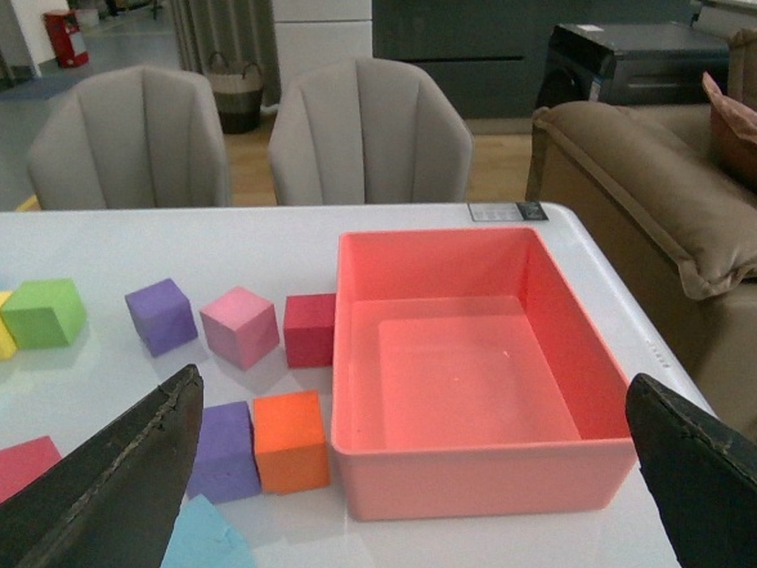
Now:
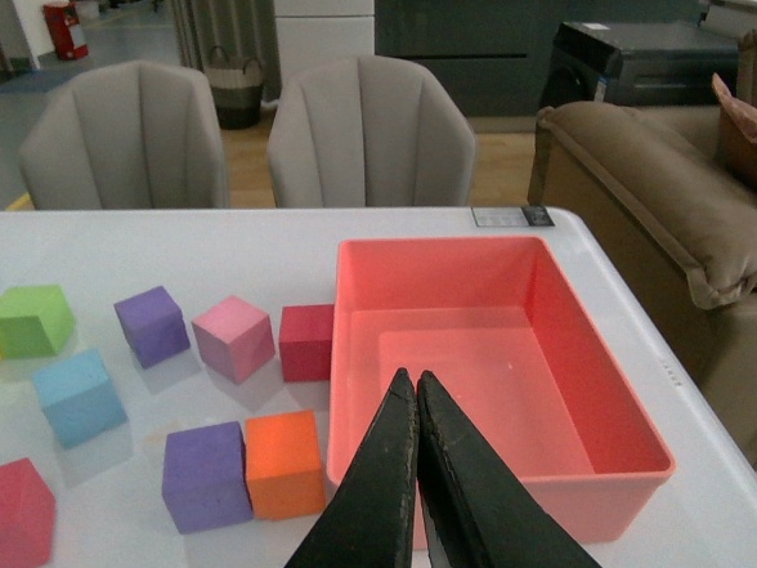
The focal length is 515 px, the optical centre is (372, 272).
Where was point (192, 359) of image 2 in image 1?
[200, 348]
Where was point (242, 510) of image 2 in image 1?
[251, 483]
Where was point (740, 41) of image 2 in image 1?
[731, 41]
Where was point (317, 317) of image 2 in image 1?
[319, 306]
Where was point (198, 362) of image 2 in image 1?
[206, 351]
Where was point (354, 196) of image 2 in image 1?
[354, 194]
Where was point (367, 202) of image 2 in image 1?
[367, 200]
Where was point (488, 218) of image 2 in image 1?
[484, 213]
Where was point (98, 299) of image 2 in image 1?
[108, 292]
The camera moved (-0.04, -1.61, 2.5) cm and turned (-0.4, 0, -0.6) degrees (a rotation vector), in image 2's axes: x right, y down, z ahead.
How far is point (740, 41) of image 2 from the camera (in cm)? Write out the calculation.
In image 1: (731, 41)
Lens distortion: small
Corrected for the turn = (731, 41) rotated by (0.4, 0, 0.6) degrees = (735, 40)
Parallax in x = 735 - 740 = -5 px, too small to triangulate
Depth by eye ~ 148.0 cm
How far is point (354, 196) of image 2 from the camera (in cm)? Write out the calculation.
In image 1: (354, 194)
Lens distortion: small
Corrected for the turn = (354, 194) rotated by (0.4, 0, 0.6) degrees = (355, 190)
Parallax in y = 190 - 196 = -6 px, too small to triangulate
Depth by eye ~ 121.2 cm
